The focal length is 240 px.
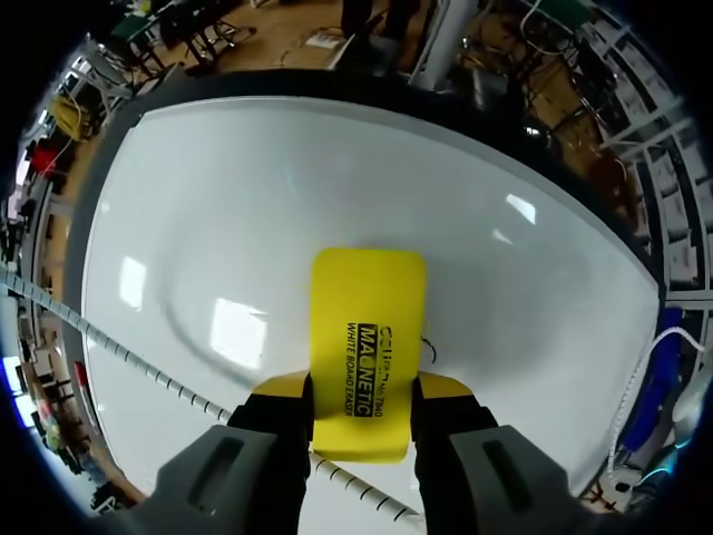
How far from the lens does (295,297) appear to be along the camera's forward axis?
13.6cm

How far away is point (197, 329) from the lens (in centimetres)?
13.2

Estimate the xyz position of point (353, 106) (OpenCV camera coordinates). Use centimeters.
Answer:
(-0.6, -12.3, 14.2)

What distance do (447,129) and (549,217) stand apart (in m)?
0.11

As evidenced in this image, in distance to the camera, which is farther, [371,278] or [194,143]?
[194,143]

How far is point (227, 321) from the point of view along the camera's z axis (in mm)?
134

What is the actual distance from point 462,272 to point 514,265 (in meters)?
0.04

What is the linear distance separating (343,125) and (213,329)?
167mm

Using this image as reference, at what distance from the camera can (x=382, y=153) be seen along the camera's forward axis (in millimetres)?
141

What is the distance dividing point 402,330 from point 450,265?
0.07m

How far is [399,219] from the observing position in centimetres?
13.9

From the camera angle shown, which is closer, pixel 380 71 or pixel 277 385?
pixel 277 385

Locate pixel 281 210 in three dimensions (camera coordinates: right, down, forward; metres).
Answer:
(-0.051, -0.039, 0.138)

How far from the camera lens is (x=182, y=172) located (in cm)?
13.7

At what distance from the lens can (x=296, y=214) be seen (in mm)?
138

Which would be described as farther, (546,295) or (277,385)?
(546,295)

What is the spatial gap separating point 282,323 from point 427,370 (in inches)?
3.72

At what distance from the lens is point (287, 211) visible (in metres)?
0.14

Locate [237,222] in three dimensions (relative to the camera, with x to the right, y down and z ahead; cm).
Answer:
(-8.2, -3.3, 13.7)

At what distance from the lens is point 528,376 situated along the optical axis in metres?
0.14

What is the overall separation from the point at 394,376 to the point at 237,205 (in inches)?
5.46
